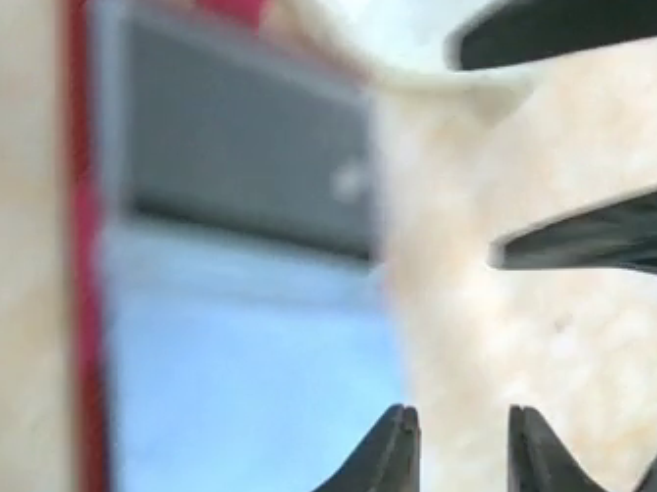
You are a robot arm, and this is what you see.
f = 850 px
The spot at pixel (395, 30) is farther from the camera than the spot at pixel (155, 89) by 70 millimetres.
The spot at pixel (648, 185) is farther from the camera than the spot at pixel (548, 304) by 110 millimetres.
The spot at pixel (418, 259) is farther from the camera than the spot at pixel (310, 285) by 48 millimetres.
distance from the spot at pixel (418, 259) to the spot at pixel (497, 328) is roughly 47 millimetres
In this image, the depth of the spot at pixel (497, 328) is roughly 313 millimetres.
Going straight from the spot at pixel (648, 185) to the spot at pixel (310, 285) covers 283 millimetres.
The straight-line distance between the spot at pixel (548, 304) and the spot at pixel (395, 30) is 129 millimetres.
